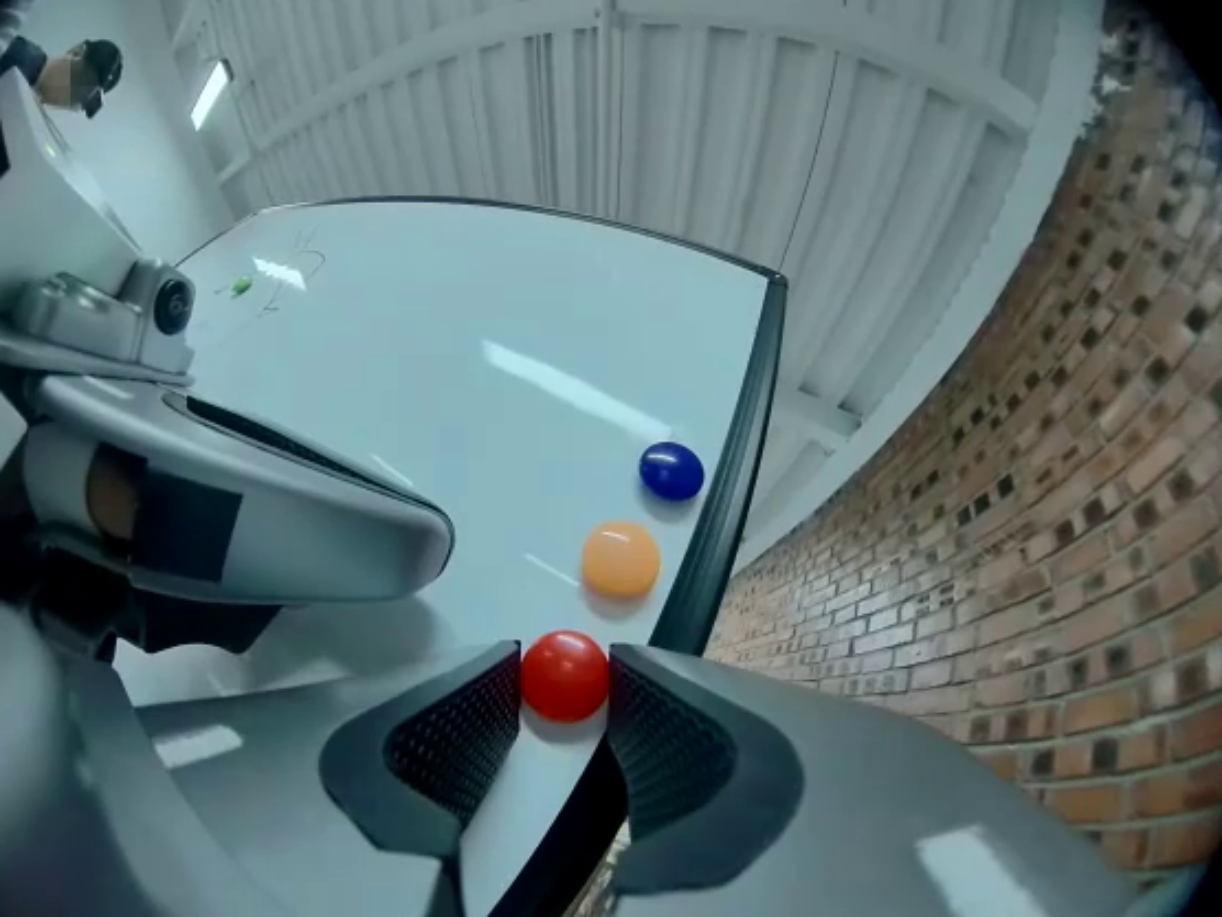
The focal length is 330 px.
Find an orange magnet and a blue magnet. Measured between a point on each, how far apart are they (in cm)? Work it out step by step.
Orange magnet: at (620, 561), depth ≈ 11.9 cm
Blue magnet: at (671, 469), depth ≈ 13.8 cm
Gap across the image ≈ 4.3 cm
Depth gap = 13.8 - 11.9 = 1.9 cm
Total distance = √(gap across the image² + depth gap²) = √(4.3² + 1.9²) = 4.7 cm
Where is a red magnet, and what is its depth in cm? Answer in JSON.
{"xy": [563, 674], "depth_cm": 10.8}
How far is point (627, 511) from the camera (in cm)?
13.8
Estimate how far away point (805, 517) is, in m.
1.41
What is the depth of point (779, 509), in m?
1.74
